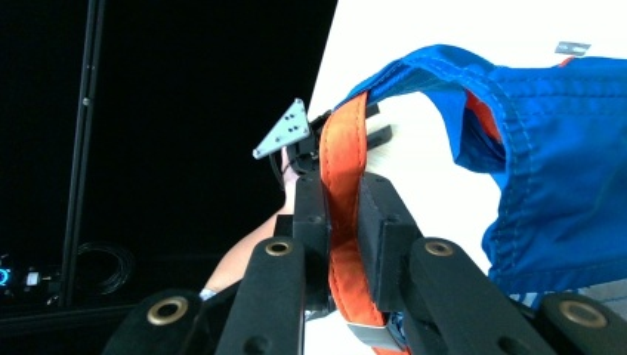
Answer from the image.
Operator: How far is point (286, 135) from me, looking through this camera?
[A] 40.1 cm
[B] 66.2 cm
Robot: [A] 40.1 cm
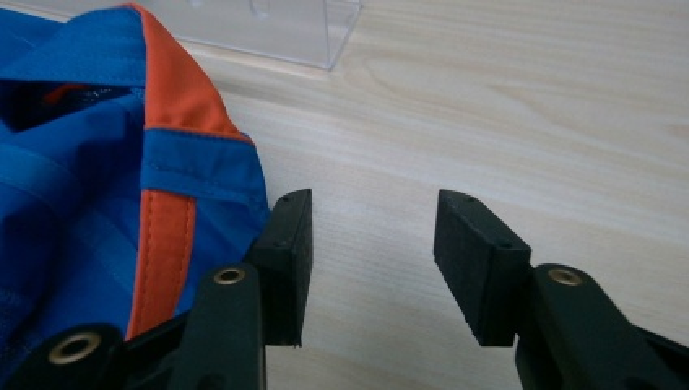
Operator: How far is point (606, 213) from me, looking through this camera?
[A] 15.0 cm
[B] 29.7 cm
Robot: [A] 15.0 cm
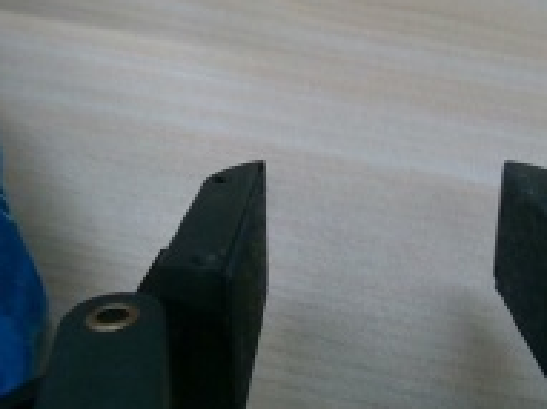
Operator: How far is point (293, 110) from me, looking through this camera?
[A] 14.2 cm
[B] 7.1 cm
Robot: [A] 14.2 cm
